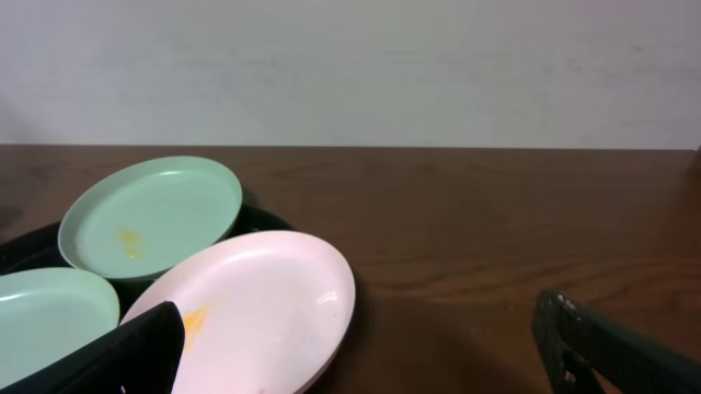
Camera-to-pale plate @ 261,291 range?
30.2 cm.
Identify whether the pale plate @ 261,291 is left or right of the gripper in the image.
Left.
